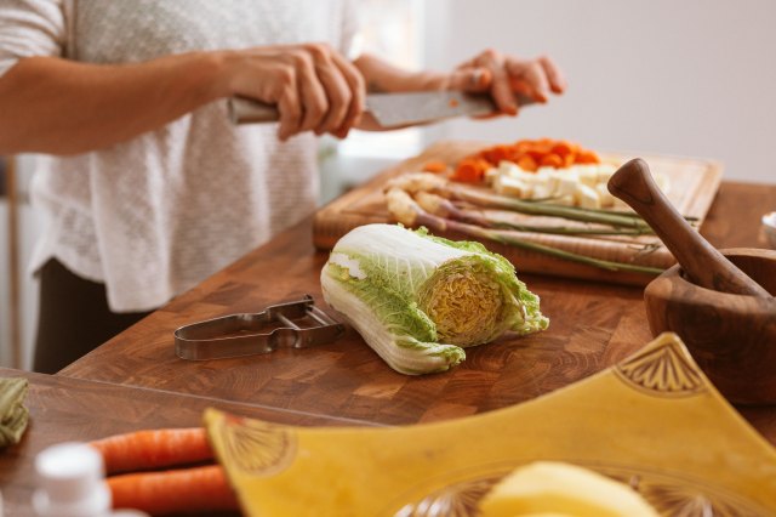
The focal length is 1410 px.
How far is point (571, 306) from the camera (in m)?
1.128
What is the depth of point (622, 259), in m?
1.186
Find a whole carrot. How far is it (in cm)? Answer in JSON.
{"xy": [173, 490], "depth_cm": 80.6}
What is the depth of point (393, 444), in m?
0.780
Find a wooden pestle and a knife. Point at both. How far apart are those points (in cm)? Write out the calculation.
Wooden pestle: pixel (679, 233), depth ~ 95.5 cm
Knife: pixel (389, 107), depth ~ 137.9 cm
Offset across the image ~ 23.6 cm
Depth offset = 137.9 - 95.5 = 42.4 cm
Total distance = sqrt(offset across the image**2 + depth offset**2) = sqrt(23.6**2 + 42.4**2) = 48.5 cm
